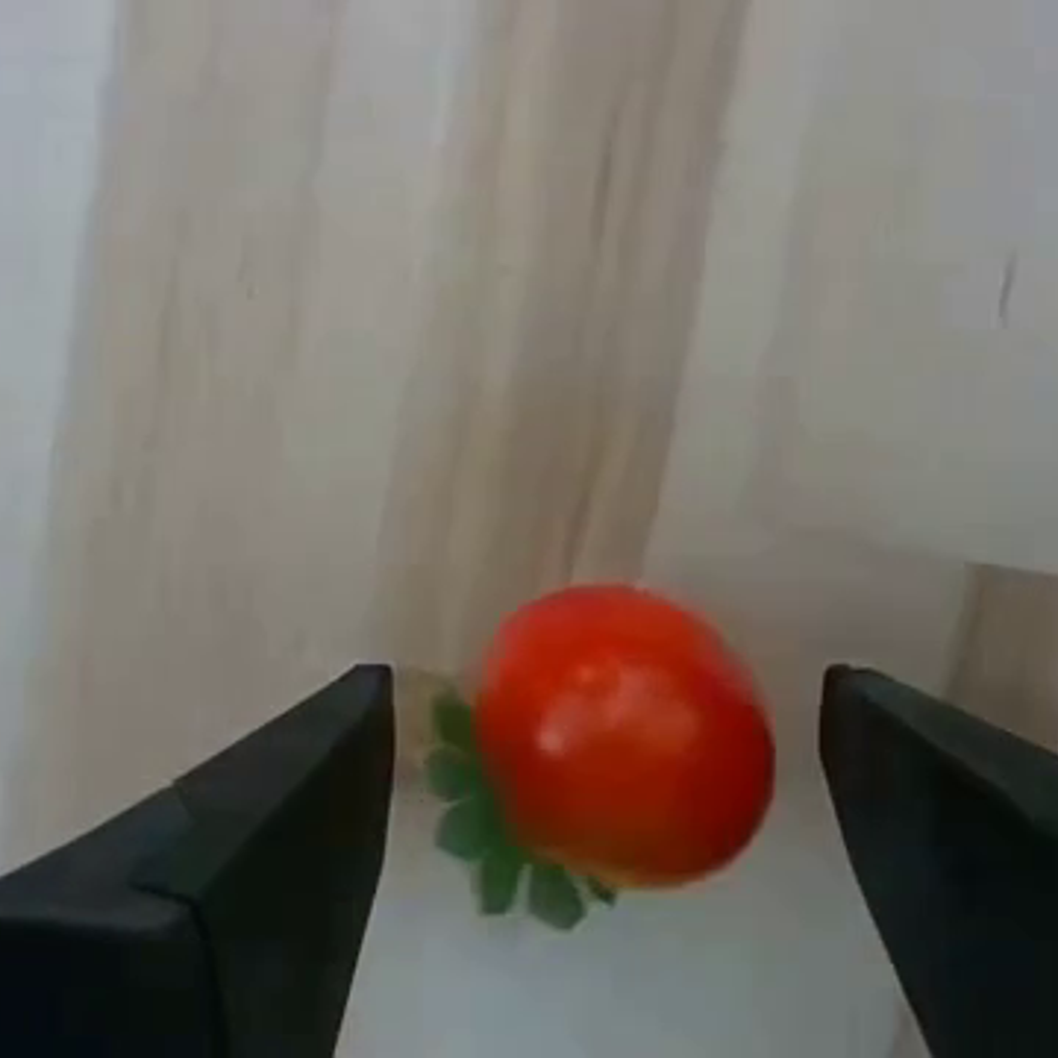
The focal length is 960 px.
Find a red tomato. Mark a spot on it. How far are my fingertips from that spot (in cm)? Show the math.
Where the fingertips would meet: at (614, 704), depth: about 11.0 cm
Red tomato: at (624, 733), depth: about 9.3 cm
Ahead = object depth - fingertip depth = 9.3 - 11.0 = -1.7 cm
Right of the fingertips: about -0.1 cm
Down from the fingertips: about 0.0 cm
Distance = sqrt(ahead^2 + right^2 + down^2) = sqrt((-1.7)^2 + (-0.1)^2 + 0.0^2) = 1.7 cm
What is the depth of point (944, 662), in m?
0.12
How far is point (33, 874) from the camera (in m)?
0.06
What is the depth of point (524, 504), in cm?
12.2
